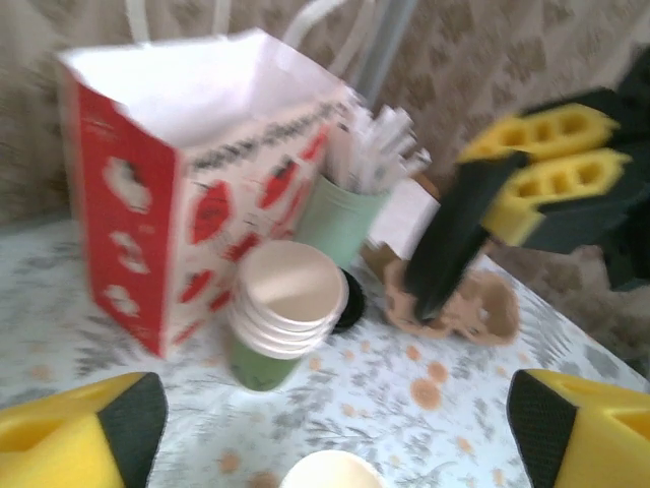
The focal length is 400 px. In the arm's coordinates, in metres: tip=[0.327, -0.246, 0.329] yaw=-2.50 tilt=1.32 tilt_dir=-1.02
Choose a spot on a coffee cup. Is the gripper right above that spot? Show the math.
Coffee cup: pixel (330, 471)
Going straight down, the gripper lands: below the picture
Offset right in the picture ≈ 0.070 m
Offset up in the picture ≈ 0.061 m
Picture right, in the arm's axes = (cos(yaw), sin(yaw)) = (cos(-2.50), sin(-2.50)) = (-0.801, -0.598)
Picture up, in the arm's axes = (-sin(yaw), cos(yaw)) = (0.598, -0.801)
Move = offset right · picture right + offset up · picture up = 0.070 · (-0.801, -0.598) + 0.061 · (0.598, -0.801) = (-0.020, -0.091) m
Goal = tip + move = (0.327, -0.246) + (-0.020, -0.091) = (0.307, -0.337) m
Length of the move = √((-0.020)² + (-0.091)²) = 0.093 m
Lined up (within 0.02 m)? 0.093 ≥ 0.02, so no
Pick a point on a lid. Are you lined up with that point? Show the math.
Lid: pixel (351, 304)
Going straight down, the gripper lands: below the picture
Offset right in the picture ≈ 0.121 m
Offset up in the picture ≈ 0.284 m
Picture right, in the arm's axes = (cos(yaw), sin(yaw)) = (cos(-2.50), sin(-2.50)) = (-0.801, -0.598)
Picture up, in the arm's axes = (-sin(yaw), cos(yaw)) = (0.598, -0.801)
Move = offset right · picture right + offset up · picture up = 0.121 · (-0.801, -0.598) + 0.284 · (0.598, -0.801) = (0.073, -0.300) m
Goal = tip + move = (0.327, -0.246) + (0.073, -0.300) = (0.400, -0.546) m
Length of the move = √(0.073² + (-0.300)²) = 0.309 m
Lined up (within 0.02 m)? 0.309 ≥ 0.02, so no
